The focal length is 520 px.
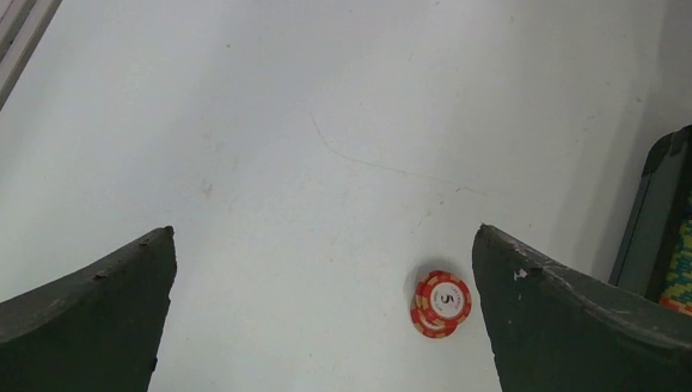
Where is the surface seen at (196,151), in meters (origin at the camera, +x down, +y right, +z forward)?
(-0.036, -0.119, 0.404)

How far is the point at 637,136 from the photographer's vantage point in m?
0.49

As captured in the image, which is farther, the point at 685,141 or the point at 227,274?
the point at 685,141

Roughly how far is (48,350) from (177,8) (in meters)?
0.41

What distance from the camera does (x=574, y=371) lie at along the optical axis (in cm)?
9.1

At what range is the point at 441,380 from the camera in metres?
0.40

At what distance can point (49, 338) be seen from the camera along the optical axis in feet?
0.27

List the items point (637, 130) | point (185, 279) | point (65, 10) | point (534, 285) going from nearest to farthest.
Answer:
point (534, 285) → point (185, 279) → point (65, 10) → point (637, 130)

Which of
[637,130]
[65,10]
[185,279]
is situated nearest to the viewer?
[185,279]

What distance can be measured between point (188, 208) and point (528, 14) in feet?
1.20

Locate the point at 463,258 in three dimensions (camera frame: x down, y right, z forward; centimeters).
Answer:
(5.1, 9.5, 42.5)

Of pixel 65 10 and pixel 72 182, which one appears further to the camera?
pixel 65 10

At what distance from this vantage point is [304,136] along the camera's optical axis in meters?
0.42

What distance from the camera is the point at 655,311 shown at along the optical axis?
0.288 ft

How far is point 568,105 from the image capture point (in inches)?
18.88

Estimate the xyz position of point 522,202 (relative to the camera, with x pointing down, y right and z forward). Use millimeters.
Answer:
(5, 151, 447)

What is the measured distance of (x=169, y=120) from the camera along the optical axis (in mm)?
406

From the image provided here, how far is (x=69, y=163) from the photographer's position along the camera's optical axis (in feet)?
1.26

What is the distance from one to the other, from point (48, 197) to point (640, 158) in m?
0.51

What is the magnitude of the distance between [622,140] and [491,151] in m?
0.13

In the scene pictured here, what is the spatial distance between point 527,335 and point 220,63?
0.37 meters

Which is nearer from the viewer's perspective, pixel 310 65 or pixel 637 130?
pixel 310 65

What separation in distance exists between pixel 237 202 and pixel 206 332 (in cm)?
9.9
